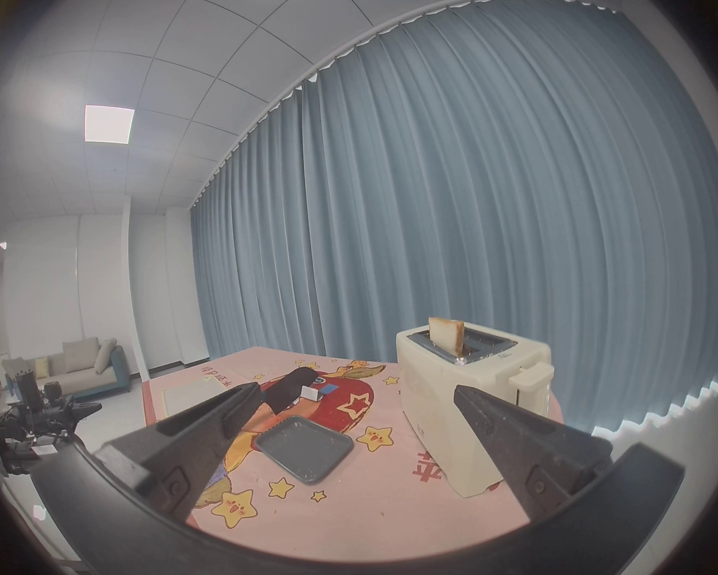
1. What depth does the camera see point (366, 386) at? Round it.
About 48 centimeters.
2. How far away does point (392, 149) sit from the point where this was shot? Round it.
About 101 centimeters.
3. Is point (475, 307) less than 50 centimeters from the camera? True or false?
False.
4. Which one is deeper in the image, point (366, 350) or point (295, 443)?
Point (366, 350).
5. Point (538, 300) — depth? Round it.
About 73 centimeters.
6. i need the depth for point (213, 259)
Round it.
About 244 centimeters.
